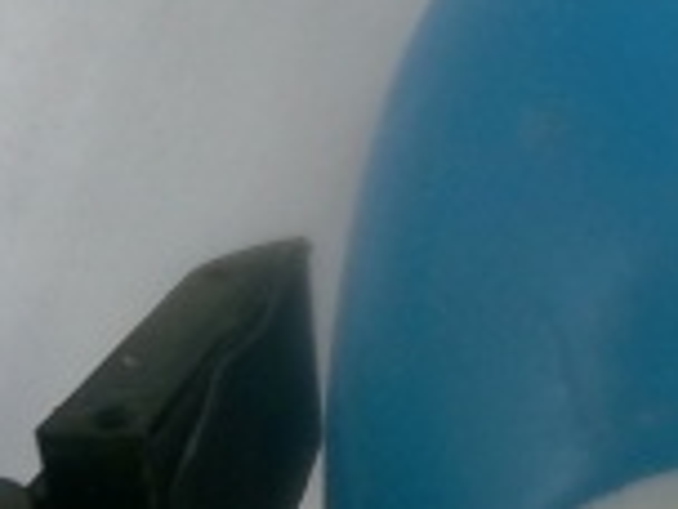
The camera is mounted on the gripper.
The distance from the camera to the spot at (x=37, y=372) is 25.7 centimetres.
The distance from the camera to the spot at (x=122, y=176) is 23.9 centimetres.
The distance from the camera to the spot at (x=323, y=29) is 21.9 centimetres.
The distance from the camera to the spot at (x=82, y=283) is 24.8 centimetres.
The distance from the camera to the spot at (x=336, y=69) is 22.1 centimetres.
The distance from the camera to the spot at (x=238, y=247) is 23.7 centimetres.
